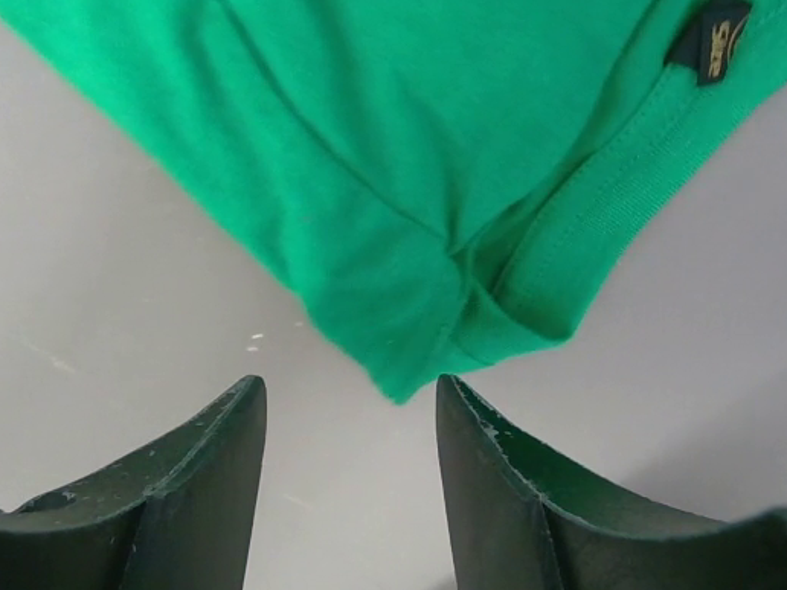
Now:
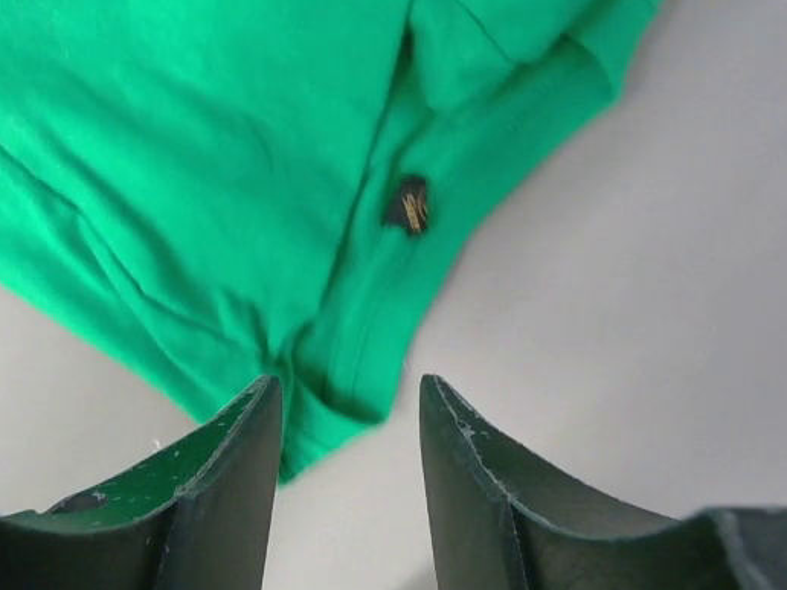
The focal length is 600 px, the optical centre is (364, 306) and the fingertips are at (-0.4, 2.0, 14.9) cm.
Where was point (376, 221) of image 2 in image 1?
[660, 57]
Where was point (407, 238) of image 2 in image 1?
[694, 88]
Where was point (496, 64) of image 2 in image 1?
out of view
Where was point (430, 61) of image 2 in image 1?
out of view
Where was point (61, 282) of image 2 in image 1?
[156, 97]
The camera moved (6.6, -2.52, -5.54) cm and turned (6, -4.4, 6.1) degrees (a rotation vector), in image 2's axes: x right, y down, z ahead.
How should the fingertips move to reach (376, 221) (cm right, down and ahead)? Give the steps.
Same point in image 1: (660, 57)
Lens distortion: small
Without the rotation = (660, 57) rotated by (-6, 4.4, -6.1) degrees = (681, 88)
Disparity in x = 681 − 376 = 305 px
Pixels from centre = 681 − 364 = 317 px
Depth = (focal length × move right − pixels from centre × move ahead) ÷ disparity = (600 × 6.6 − 317 × (-5.54)) ÷ 305 = (3960 − (-1756.18)) ÷ 305 = 5716.18 ÷ 305 = 18.7 cm
Right of the camera = (x − centre x) × depth ÷ focal length = (376 − 364) × 18.7 ÷ 600 = 0.4 cm
Down from the camera = (y − centre y) × depth ÷ focal length = (221 − 306) × 18.7 ÷ 600 = -2.6 cm
Offset = (right, down, depth) − fingertips = (0.4, -2.6, 18.7) − (-0.4, 2.0, 14.9) = (0.8, -4.6, 3.8) cm
Between the fingers? no
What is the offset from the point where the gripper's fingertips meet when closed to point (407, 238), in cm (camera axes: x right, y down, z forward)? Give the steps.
Same point in image 1: (694, 88)
Lens distortion: small
Without the rotation = (694, 88) rotated by (-6, 4.4, -6.1) degrees = (721, 113)
Disparity in x = 721 − 407 = 314 px
Pixels from centre = 721 − 364 = 357 px
Depth = (focal length × move right − pixels from centre × move ahead) ÷ disparity = (600 × 6.6 − 357 × (-5.54)) ÷ 314 = (3960 − (-1977.78)) ÷ 314 = 5937.78 ÷ 314 = 18.9 cm
Right of the camera = (x − centre x) × depth ÷ focal length = (407 − 364) × 18.9 ÷ 600 = 1.4 cm
Down from the camera = (y − centre y) × depth ÷ focal length = (238 − 306) × 18.9 ÷ 600 = -2.1 cm
Offset = (right, down, depth) − fingertips = (1.4, -2.1, 18.9) − (-0.4, 2.0, 14.9) = (1.8, -4.1, 4.0) cm
Between the fingers? no
